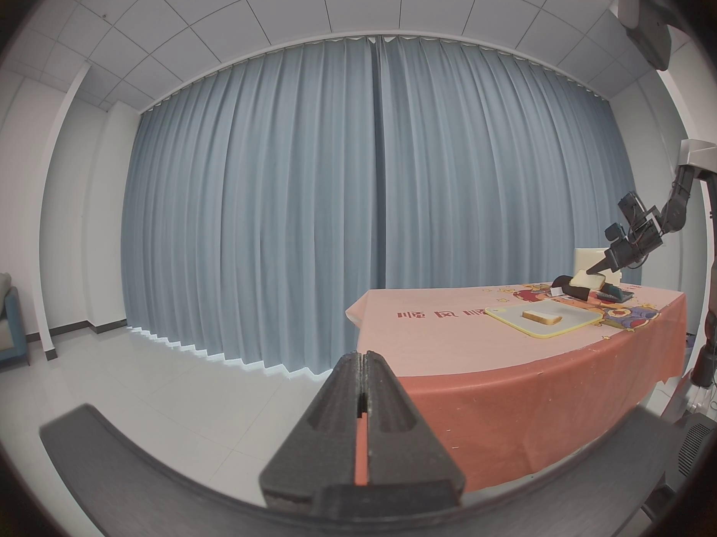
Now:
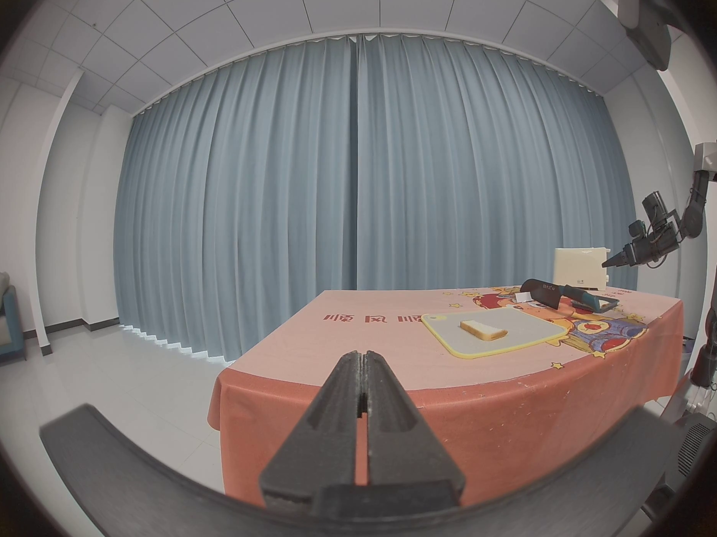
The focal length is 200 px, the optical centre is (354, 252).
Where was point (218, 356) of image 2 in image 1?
[235, 359]
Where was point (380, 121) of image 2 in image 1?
[404, 123]
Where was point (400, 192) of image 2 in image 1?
[425, 193]
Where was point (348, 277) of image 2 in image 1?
[375, 277]
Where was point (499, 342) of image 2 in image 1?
[559, 325]
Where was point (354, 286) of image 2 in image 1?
[384, 285]
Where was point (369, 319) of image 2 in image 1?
[438, 314]
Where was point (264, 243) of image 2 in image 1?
[288, 242]
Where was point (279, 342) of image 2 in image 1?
[377, 341]
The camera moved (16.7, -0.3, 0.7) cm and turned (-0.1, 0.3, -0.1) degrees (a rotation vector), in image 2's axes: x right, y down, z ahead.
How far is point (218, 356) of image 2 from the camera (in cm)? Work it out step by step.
Same point in image 1: (235, 359)
Lens distortion: too large to triangulate
Depth ~ 132.7 cm
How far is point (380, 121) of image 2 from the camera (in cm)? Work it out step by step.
Same point in image 1: (404, 123)
Lens distortion: too large to triangulate
Depth ~ 123.9 cm
